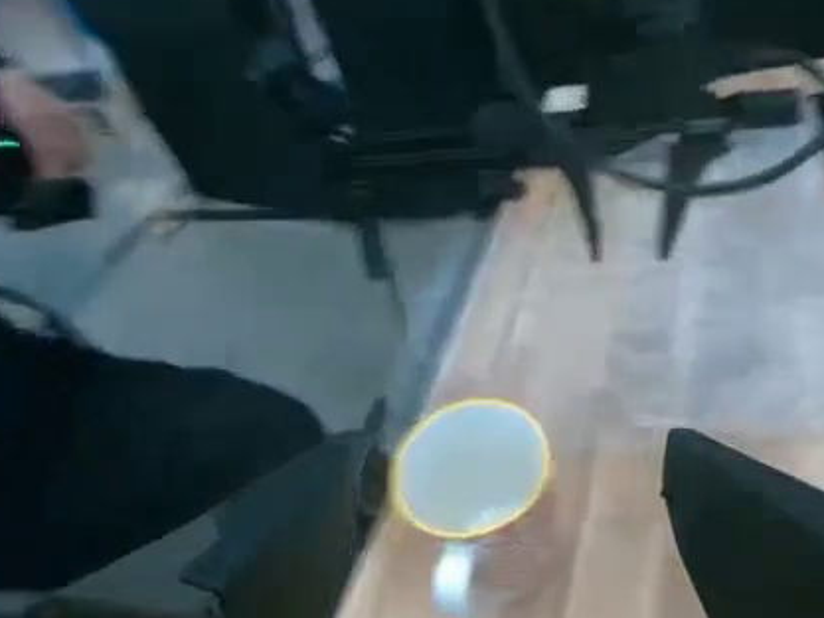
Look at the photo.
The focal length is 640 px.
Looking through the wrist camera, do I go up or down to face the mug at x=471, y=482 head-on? down
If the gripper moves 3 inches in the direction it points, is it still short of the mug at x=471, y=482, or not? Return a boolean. true
